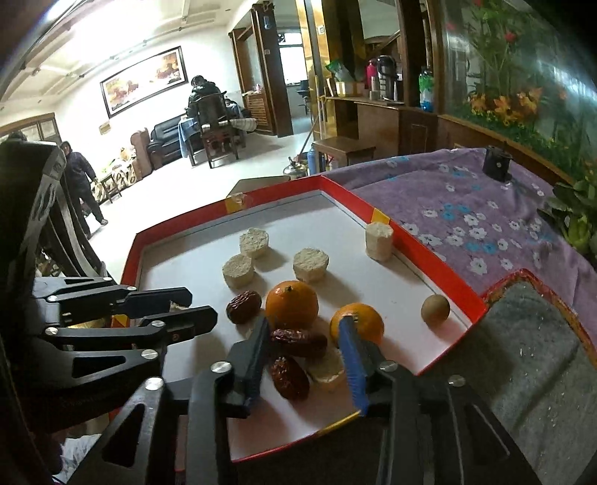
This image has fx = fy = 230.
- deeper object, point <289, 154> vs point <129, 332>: Point <289, 154>.
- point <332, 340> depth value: 14 centimetres.
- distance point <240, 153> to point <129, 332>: 343 centimetres.
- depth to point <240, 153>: 298 centimetres.
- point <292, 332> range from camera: 13 centimetres.
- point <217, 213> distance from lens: 27 centimetres.
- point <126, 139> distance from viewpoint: 303 centimetres.
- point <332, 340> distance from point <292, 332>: 3 centimetres.
